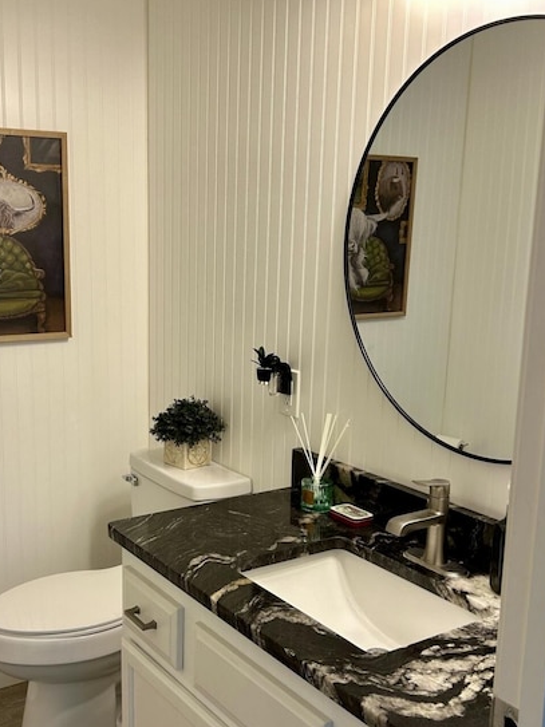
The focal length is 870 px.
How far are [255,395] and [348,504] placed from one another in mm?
505

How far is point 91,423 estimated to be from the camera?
2.94 metres

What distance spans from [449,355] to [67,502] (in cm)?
159

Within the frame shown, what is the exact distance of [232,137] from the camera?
8.23ft

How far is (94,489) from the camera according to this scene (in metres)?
2.99

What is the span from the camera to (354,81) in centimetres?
209

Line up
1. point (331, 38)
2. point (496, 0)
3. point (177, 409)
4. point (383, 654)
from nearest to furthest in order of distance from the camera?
1. point (383, 654)
2. point (496, 0)
3. point (331, 38)
4. point (177, 409)

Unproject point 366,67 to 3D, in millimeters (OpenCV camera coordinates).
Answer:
(215, -685, 2052)

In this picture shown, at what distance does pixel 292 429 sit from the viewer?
239 centimetres

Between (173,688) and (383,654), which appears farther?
(173,688)

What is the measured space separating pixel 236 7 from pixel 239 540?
58.1 inches

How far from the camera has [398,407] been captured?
2.01 metres

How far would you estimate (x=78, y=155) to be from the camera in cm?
277

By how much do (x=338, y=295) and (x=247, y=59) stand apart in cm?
74

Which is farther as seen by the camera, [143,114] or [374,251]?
[143,114]

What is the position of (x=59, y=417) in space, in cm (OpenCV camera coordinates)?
(-72, 18, 287)

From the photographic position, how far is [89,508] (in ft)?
9.82

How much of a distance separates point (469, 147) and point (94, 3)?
149cm

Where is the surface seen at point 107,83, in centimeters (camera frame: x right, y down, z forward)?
(-53, -90, 280)

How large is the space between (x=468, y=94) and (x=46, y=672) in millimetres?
1769

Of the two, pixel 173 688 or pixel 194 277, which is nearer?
pixel 173 688

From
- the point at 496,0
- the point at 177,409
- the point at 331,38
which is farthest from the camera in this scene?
the point at 177,409

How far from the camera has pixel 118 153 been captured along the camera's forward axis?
2859 millimetres
